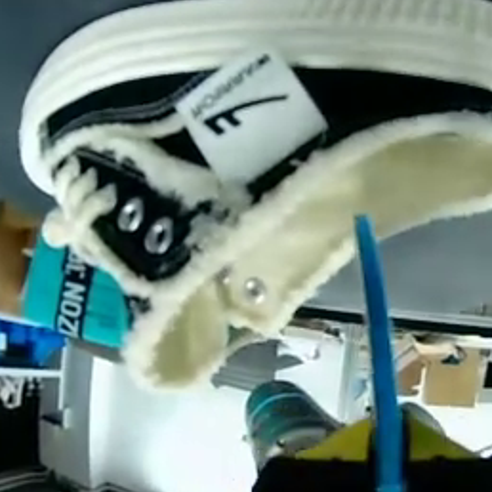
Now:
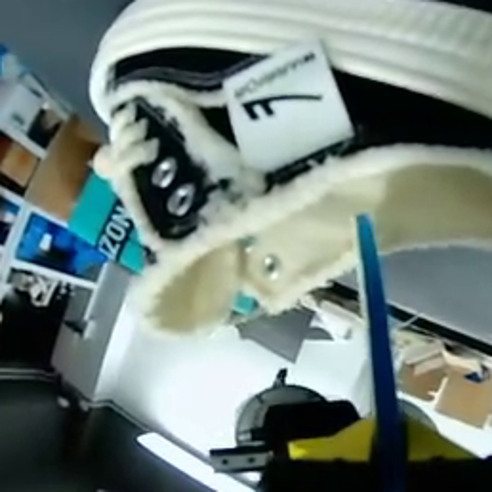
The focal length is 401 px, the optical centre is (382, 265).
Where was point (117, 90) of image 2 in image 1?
[54, 147]
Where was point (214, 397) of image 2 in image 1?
[208, 448]
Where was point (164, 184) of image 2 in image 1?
[134, 226]
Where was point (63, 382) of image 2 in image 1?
[58, 477]
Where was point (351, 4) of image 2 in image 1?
[291, 3]
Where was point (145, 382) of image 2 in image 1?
[137, 454]
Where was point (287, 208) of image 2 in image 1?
[281, 213]
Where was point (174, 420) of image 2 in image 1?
[175, 484]
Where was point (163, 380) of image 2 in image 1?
[153, 447]
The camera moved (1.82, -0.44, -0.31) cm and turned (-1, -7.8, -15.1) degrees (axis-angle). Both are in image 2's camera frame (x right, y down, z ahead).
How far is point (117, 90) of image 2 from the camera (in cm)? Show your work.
Same point in image 1: (54, 147)
Lens distortion: too large to triangulate
Estimated depth ≈ 14.1 cm
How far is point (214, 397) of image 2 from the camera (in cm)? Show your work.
Same point in image 1: (208, 448)
Lens distortion: too large to triangulate
Estimated depth ≈ 331.8 cm
